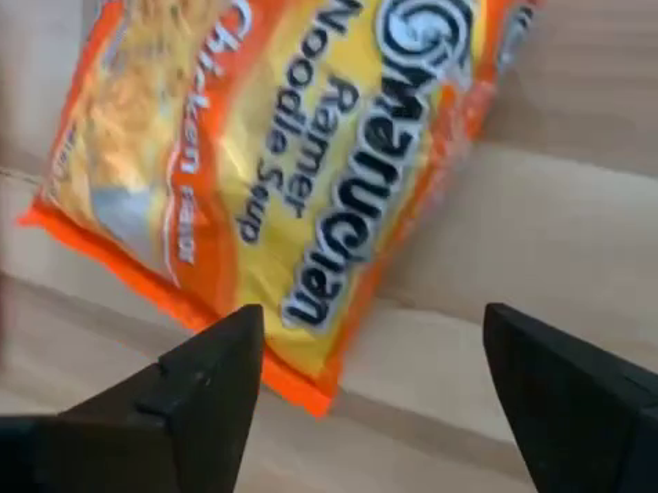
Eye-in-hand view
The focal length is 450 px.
Distance from the orange packet @ (x=285, y=149) to the surface at (x=430, y=298) in millimetres? Digits only. -> 65
Say the depth of the orange packet @ (x=285, y=149). Use millimetres. Digits only. -> 110
The surface at (x=474, y=423) — depth in millimetres? Digits only. -> 144
How far off is the surface at (x=459, y=381) from whoever took this picture in millimetres? Digits only. -> 142
